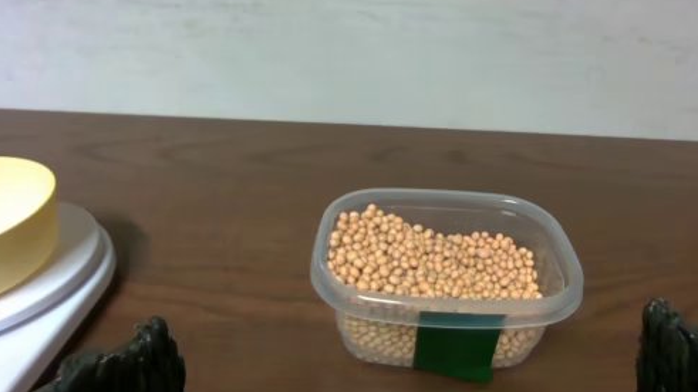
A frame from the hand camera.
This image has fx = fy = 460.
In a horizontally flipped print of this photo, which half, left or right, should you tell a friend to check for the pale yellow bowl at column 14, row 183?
right
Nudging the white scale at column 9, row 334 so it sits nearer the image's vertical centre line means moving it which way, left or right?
right
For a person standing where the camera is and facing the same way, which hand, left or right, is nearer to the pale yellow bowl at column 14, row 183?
left
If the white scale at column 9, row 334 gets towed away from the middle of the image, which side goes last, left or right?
right
